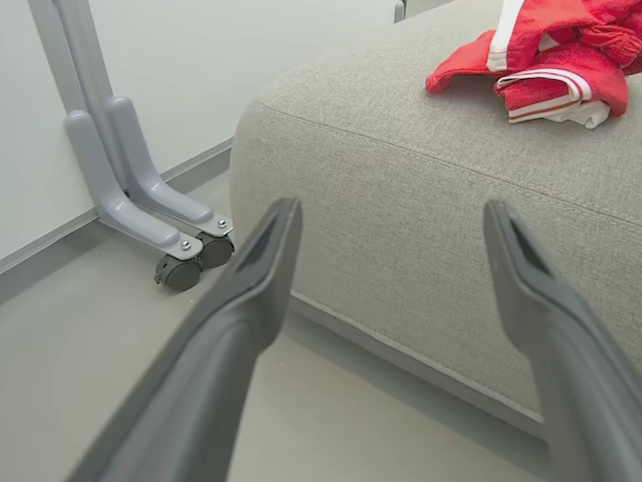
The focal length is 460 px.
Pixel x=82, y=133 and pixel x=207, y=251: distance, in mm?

Looks like 245 mm.

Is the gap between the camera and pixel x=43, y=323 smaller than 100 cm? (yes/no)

Yes.

